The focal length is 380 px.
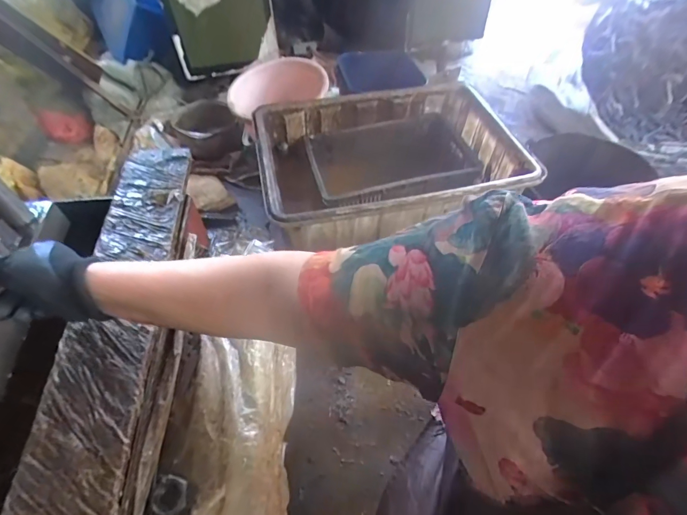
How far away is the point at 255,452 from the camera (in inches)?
16.67

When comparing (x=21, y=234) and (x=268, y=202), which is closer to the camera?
(x=21, y=234)

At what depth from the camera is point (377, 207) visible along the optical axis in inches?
34.21

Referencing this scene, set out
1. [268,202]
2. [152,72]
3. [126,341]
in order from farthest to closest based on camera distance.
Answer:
[152,72], [268,202], [126,341]

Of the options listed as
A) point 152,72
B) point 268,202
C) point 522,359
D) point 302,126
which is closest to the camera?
point 522,359

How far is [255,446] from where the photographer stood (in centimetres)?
42.7

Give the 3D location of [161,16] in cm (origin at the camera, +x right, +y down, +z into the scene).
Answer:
(-71.5, -94.8, 148.1)

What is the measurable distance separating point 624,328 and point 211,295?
322 millimetres

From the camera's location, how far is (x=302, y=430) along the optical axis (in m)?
0.913

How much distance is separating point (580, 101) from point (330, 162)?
4.253 ft

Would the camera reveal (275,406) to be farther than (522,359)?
Yes

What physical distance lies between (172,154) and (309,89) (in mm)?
770

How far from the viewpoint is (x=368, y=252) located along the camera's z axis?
29.9 centimetres

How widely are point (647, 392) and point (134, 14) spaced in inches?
76.94

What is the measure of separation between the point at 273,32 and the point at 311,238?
1018mm

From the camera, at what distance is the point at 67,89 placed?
1.833 meters

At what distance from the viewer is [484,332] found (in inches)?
8.55

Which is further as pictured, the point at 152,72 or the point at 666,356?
the point at 152,72

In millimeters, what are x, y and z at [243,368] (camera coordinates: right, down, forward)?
(-128, 141, 480)

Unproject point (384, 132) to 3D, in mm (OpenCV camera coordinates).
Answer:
(131, -395, 1189)

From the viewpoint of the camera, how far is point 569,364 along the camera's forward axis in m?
0.198

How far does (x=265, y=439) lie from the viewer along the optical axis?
44.2cm

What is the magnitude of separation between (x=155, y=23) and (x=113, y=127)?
1.484ft
